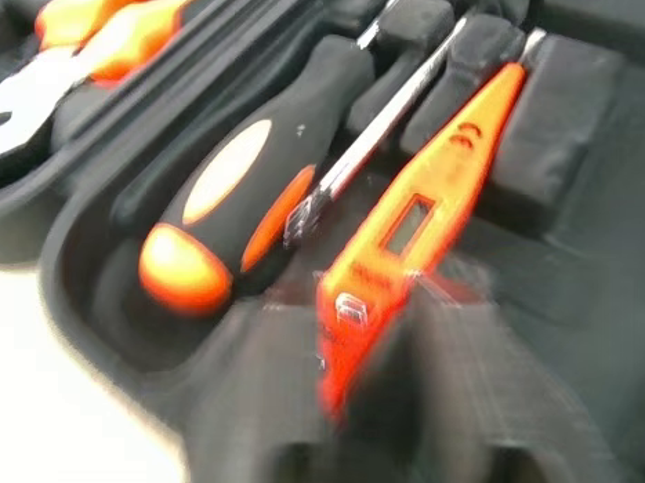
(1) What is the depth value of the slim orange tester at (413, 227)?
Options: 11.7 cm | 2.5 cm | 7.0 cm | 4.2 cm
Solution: 11.7 cm
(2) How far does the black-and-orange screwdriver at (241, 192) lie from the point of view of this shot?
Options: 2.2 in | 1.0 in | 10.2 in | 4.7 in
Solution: 4.7 in
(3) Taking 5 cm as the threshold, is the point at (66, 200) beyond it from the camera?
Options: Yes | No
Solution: Yes
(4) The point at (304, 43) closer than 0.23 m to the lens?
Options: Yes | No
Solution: Yes
